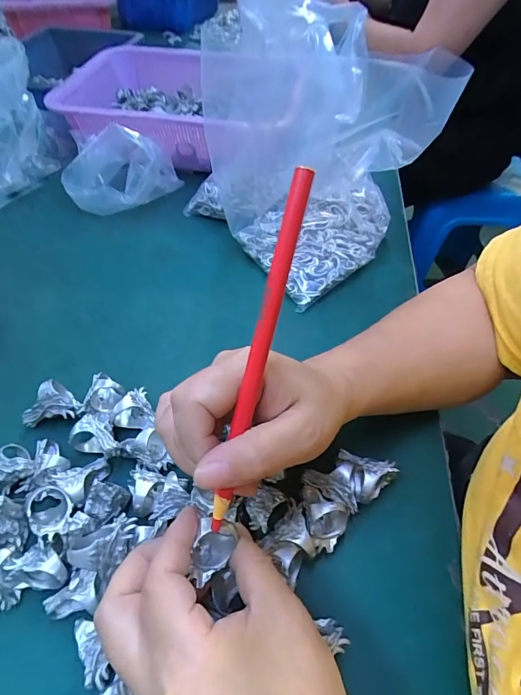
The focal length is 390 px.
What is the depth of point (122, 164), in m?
0.419
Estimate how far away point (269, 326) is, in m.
0.175
